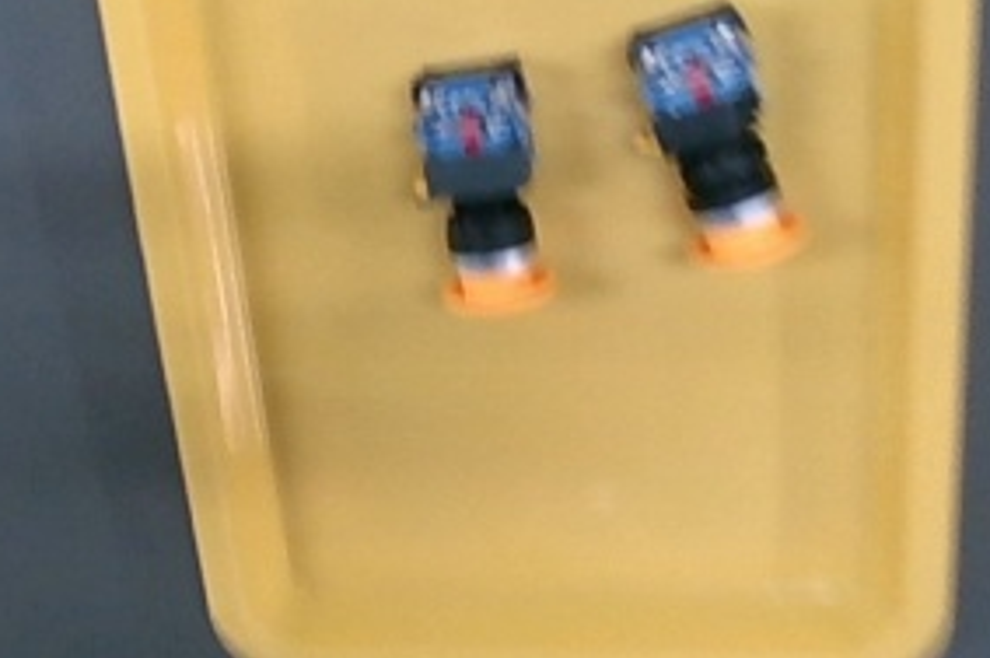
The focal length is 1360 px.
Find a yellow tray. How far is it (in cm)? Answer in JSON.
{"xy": [673, 481], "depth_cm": 49.2}
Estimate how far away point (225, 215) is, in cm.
47.8
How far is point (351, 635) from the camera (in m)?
0.521
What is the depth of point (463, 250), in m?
0.441
